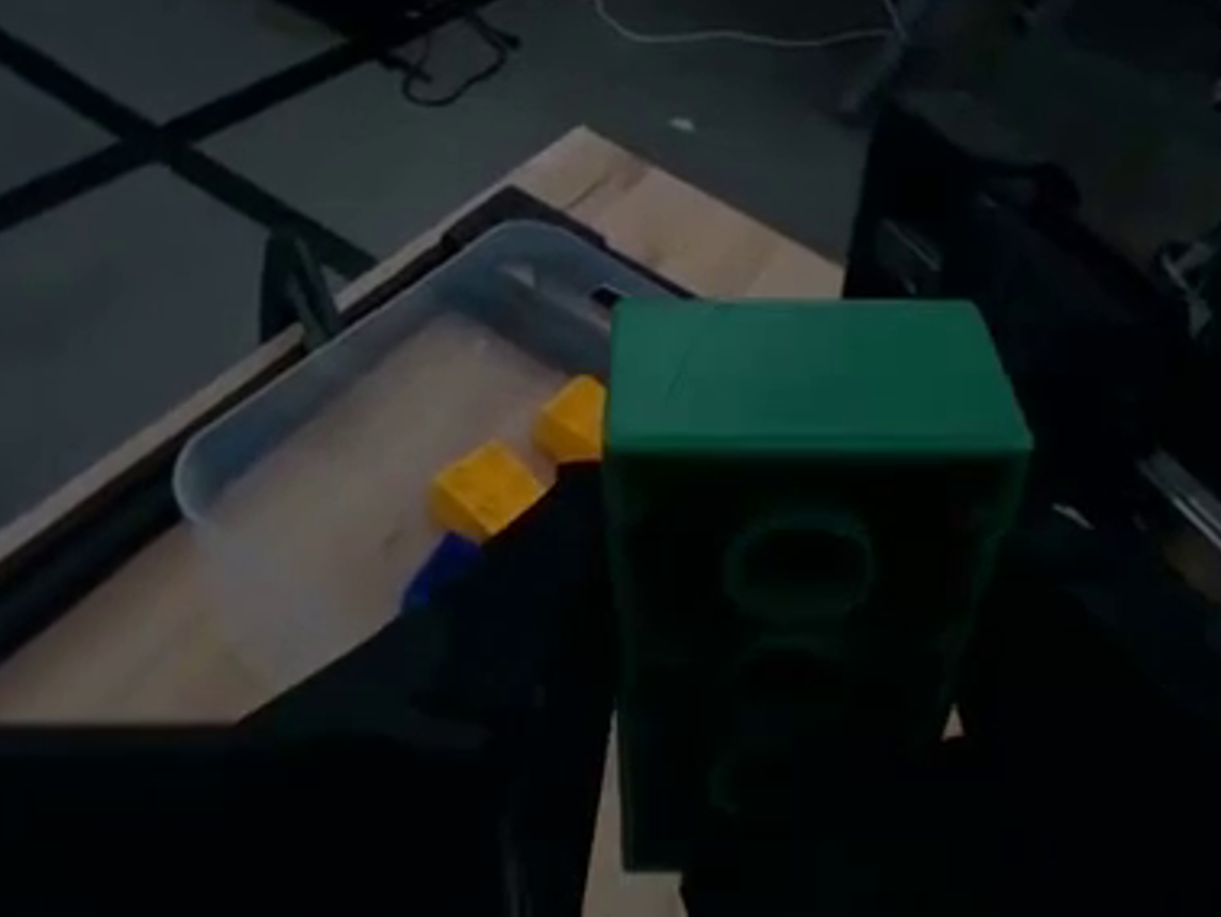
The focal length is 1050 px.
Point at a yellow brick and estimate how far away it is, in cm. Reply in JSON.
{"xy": [482, 492], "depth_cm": 40.0}
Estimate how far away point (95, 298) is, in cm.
152.6
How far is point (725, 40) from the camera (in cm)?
264.4
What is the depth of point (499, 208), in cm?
54.1
